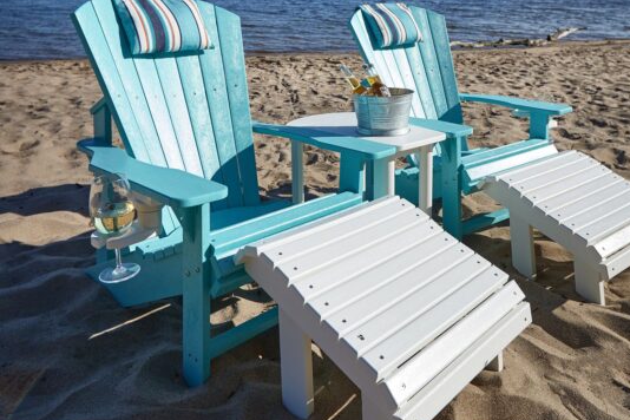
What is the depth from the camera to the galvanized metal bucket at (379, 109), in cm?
269.7
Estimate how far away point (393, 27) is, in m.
3.54
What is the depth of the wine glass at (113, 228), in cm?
194.9
